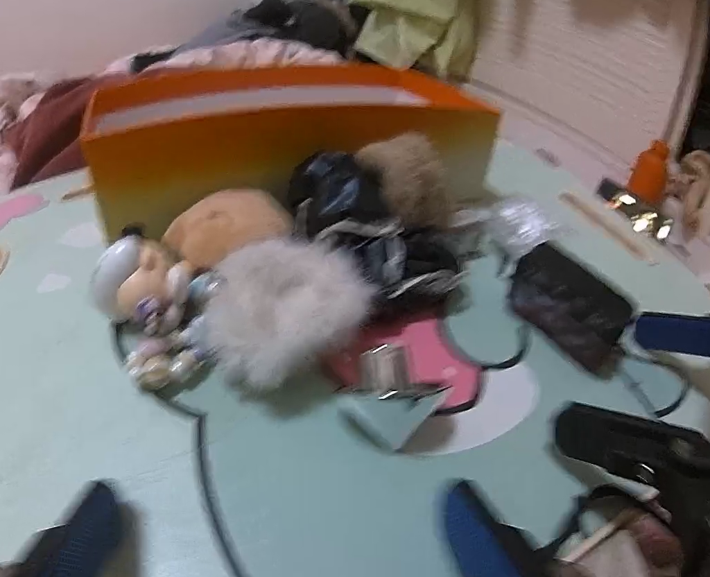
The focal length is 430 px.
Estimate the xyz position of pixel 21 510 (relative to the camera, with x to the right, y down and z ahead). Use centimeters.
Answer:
(-9.9, 6.4, 8.6)

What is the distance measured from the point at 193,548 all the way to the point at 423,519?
66 millimetres

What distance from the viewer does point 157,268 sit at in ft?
0.472

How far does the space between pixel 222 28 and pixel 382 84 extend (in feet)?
3.000

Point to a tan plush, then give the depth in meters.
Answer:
[227,220], 0.165 meters

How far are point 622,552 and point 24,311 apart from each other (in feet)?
0.861

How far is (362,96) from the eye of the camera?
32.4 centimetres

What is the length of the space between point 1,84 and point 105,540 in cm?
72.6

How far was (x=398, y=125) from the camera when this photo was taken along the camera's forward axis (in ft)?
0.718

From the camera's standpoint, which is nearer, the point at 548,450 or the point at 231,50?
the point at 548,450

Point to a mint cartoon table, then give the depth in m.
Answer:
[5,448], 0.101 m

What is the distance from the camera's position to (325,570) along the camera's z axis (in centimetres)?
9.3

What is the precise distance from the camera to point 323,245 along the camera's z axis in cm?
16.9

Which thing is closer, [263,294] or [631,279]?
[263,294]

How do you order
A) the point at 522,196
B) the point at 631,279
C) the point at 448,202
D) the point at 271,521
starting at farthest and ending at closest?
1. the point at 522,196
2. the point at 631,279
3. the point at 448,202
4. the point at 271,521

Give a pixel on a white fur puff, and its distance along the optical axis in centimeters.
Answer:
(287, 311), 12.8 centimeters

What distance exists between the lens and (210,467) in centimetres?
11.2

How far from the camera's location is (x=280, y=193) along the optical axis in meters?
0.209

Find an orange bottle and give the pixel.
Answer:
[651,172]

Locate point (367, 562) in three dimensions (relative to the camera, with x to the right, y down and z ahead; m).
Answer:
(0.006, 0.071, 0.097)

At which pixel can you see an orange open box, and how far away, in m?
(281, 150), 0.196 m

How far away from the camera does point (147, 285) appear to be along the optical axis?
0.455 ft

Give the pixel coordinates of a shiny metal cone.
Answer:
[393, 381]
